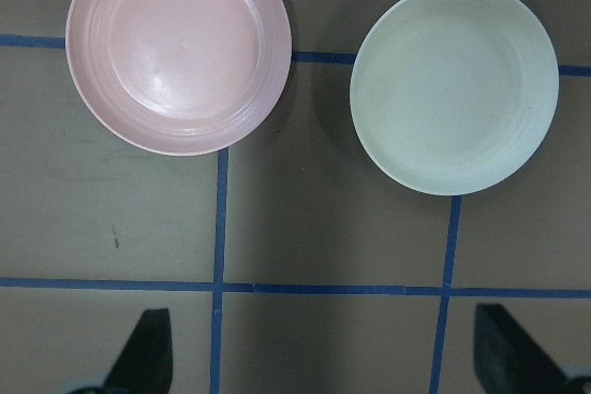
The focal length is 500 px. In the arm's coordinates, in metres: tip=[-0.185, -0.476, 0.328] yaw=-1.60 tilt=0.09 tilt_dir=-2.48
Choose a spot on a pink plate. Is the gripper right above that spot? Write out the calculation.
Pink plate: pixel (178, 41)
Where the gripper would land: (274, 137)
Offset right in the image ≈ -0.090 m
Offset up in the image ≈ 0.095 m
Image right, in the arm's axes = (cos(yaw), sin(yaw)) = (cos(-1.60), sin(-1.60)) = (-0.029, -1.000)
Image up, in the arm's axes = (-sin(yaw), cos(yaw)) = (1.000, -0.029)
Move = offset right * image right + offset up * image up = -0.090 * (-0.029, -1.000) + 0.095 * (1.000, -0.029) = (0.098, 0.087) m
Goal = tip + move = (-0.185, -0.476) + (0.098, 0.087) = (-0.087, -0.389) m
Distance to move = sqrt(0.098^2 + 0.087^2) = 0.131 m
Lined up (within 0.02 m)? 0.131 >= 0.02, so no
